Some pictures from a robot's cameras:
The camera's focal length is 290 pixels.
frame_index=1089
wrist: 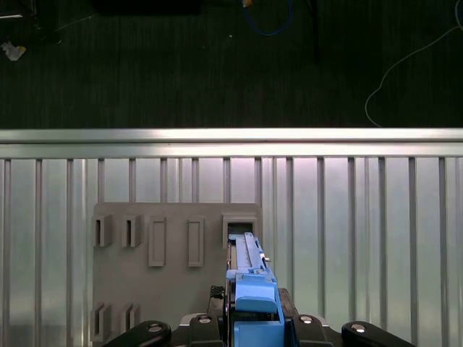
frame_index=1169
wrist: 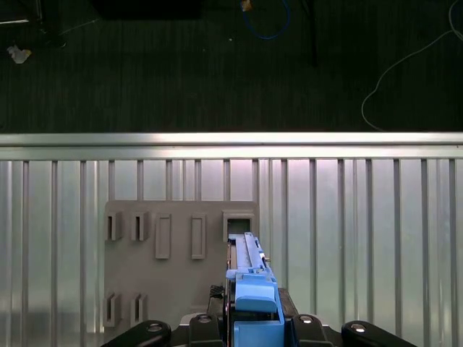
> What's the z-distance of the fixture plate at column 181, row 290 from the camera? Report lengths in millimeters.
381
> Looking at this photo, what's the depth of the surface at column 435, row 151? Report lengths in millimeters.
401
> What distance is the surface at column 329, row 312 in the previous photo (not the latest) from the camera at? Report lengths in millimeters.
361
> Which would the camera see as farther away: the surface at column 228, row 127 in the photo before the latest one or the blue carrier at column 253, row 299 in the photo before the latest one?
surface at column 228, row 127 in the photo before the latest one
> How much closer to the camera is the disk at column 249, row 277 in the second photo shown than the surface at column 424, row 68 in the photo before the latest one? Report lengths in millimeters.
1052
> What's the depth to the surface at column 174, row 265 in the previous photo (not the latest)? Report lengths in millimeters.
349
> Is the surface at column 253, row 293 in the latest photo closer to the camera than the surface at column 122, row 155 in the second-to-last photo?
Yes
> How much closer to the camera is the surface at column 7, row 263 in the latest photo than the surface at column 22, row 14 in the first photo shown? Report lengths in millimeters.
724
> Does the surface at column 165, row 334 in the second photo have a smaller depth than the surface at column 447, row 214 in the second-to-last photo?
Yes
